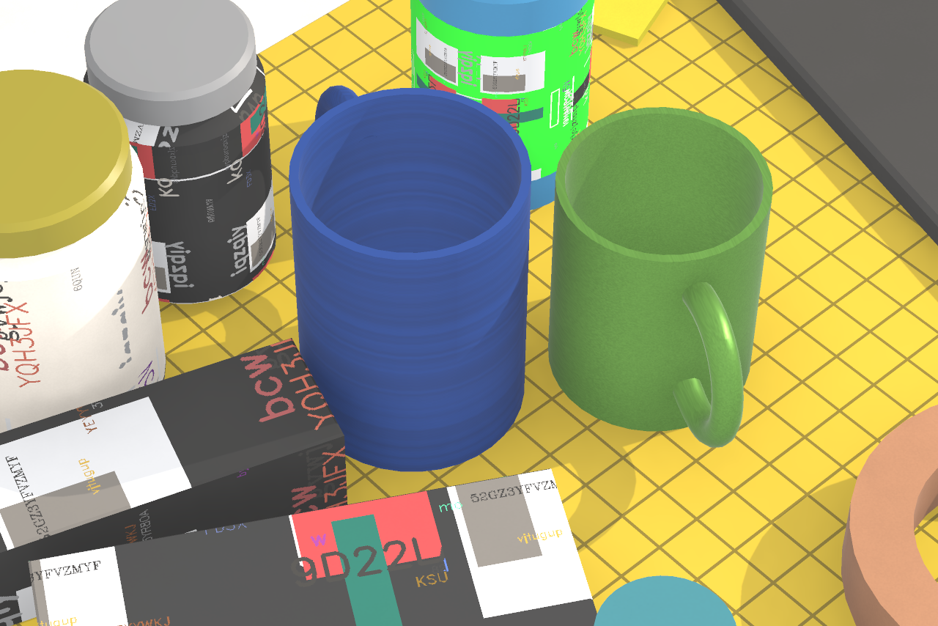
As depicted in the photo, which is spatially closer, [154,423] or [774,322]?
[154,423]

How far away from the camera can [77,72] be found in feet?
7.061

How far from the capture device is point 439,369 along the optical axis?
839 millimetres

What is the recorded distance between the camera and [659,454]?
0.881 m

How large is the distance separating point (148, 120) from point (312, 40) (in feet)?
0.558

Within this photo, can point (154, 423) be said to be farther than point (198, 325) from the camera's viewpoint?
No

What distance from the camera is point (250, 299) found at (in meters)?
0.926

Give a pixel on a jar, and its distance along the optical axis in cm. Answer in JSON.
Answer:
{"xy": [193, 137], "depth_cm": 86.1}

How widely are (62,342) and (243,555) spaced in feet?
0.305

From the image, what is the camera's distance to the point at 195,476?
0.824 m

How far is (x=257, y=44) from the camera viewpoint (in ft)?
7.137

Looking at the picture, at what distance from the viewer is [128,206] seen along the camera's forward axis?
82.4cm

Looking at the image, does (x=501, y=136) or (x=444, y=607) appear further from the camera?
(x=501, y=136)

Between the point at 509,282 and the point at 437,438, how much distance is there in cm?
6.4

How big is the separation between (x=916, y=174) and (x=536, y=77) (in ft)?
0.482

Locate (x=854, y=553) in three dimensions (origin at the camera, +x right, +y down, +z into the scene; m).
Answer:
(0.119, 0.074, 0.825)

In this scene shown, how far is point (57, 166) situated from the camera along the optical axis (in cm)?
81.1

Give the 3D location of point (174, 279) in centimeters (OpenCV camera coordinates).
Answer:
(-10.0, -1.1, 90.7)
